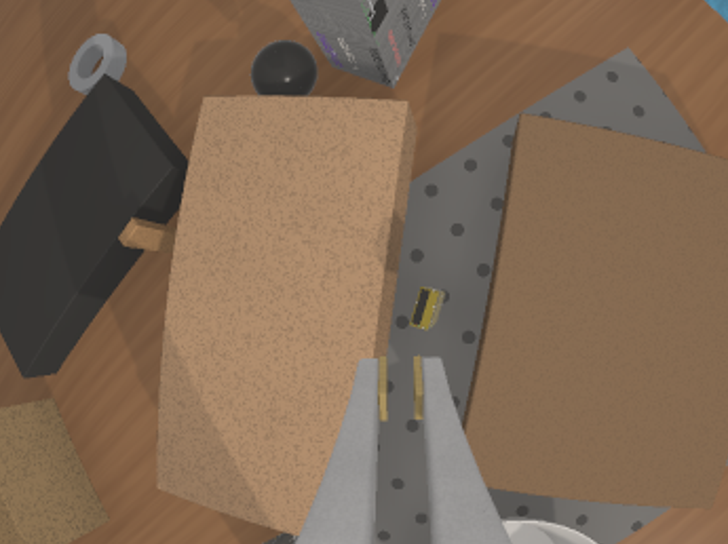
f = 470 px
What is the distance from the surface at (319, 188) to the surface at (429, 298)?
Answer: 84 mm
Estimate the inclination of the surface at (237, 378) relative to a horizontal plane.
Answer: 0°
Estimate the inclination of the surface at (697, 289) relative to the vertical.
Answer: 90°
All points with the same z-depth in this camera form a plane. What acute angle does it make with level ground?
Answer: 13°
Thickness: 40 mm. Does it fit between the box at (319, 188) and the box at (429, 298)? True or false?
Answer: false
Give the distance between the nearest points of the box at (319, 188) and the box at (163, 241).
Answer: 24 mm
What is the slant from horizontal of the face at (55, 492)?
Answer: 90°
